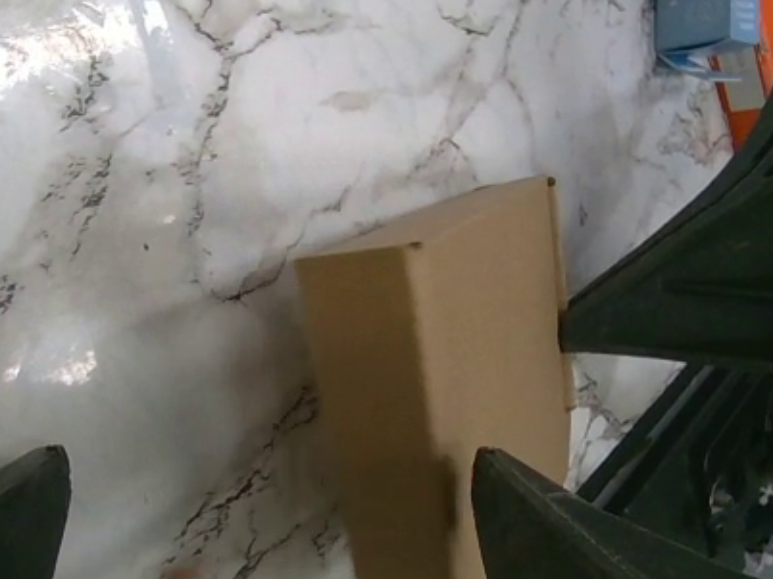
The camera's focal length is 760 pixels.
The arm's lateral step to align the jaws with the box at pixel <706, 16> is 18.4 centimetres to the right.
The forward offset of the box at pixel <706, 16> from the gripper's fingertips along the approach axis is 24.5 centimetres.
